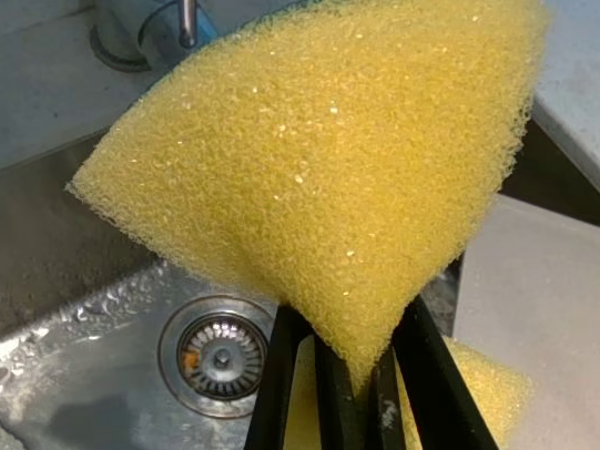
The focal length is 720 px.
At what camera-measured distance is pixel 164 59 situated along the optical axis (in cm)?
40.1

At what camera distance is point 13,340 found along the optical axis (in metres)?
0.521

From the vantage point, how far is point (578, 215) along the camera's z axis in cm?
50.0

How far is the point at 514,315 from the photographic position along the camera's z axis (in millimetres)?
406

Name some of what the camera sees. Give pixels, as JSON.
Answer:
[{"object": "sponge", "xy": [333, 150]}]

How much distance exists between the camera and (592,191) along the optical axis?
1.594ft

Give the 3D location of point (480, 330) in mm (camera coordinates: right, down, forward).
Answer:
(101, 60, 399)

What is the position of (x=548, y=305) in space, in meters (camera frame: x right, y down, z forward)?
(0.143, 0.047, 0.412)

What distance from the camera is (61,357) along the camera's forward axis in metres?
0.529

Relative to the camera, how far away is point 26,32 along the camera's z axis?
1.565 feet

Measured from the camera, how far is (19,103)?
17.65 inches
